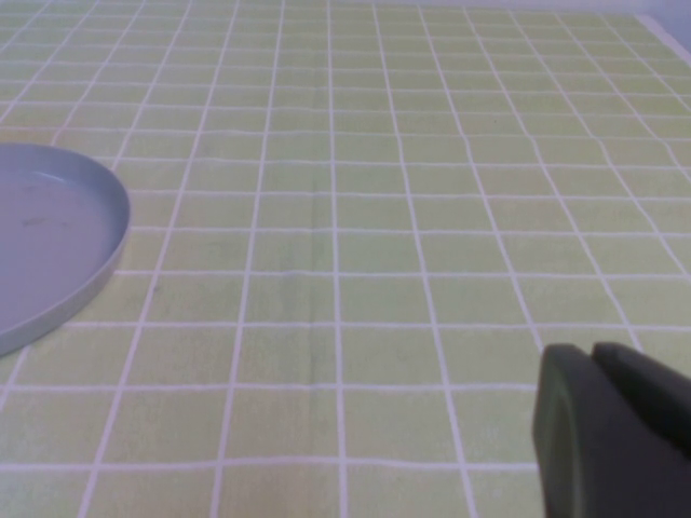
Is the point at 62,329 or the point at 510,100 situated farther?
the point at 510,100

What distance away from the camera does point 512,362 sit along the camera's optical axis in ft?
1.08

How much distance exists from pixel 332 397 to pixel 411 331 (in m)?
0.06

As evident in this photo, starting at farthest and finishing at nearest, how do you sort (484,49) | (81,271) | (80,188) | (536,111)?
(484,49) → (536,111) → (80,188) → (81,271)

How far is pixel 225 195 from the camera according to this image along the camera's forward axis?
43.3cm

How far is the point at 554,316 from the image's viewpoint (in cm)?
35.5

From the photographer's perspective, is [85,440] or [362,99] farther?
[362,99]

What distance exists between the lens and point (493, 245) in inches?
15.86

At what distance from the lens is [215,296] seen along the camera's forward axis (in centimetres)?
35.6

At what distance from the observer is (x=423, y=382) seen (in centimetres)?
31.5

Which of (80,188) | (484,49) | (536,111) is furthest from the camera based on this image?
(484,49)

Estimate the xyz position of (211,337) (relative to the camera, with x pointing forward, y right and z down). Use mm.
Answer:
(332, -67, 33)

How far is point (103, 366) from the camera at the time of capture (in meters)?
0.31

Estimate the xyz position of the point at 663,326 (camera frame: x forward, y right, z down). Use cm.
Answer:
(35.3, 17.1, 2.9)

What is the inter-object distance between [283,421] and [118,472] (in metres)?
0.07

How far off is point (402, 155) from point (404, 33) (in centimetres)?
25.1

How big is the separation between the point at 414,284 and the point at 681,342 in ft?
0.47

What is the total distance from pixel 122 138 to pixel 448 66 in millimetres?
308

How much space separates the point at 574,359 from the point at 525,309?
0.850 ft

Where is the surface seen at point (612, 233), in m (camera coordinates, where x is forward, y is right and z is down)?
(0.417, 0.170, -0.025)

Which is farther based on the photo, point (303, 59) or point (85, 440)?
point (303, 59)

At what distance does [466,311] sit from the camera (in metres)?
0.35

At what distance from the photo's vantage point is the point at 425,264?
0.39 meters
